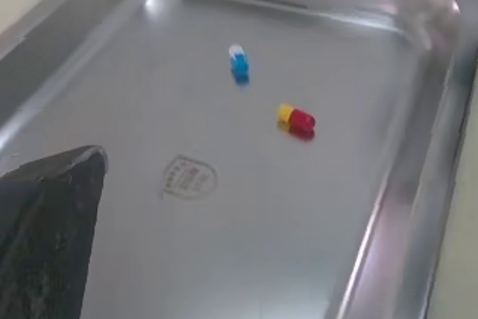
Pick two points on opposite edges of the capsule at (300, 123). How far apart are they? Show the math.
Physical size ≈ 1.8 cm
Opposite edges: (277, 112), (313, 130)
Apparent size = √((313 - 277)² + (130 - 112)²) = 40 px
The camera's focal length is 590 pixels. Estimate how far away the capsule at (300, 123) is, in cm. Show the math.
Distance from the camera = focal length · physical size / apparent size = 590 · 1.8 / 40 = 26.6 cm
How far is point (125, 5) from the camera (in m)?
0.32
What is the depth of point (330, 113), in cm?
25.7
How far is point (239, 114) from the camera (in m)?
0.26
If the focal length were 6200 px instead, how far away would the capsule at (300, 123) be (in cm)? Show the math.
Distance from the camera = focal length · physical size / apparent size = 6200 · 1.8 / 40 = 279.0 cm
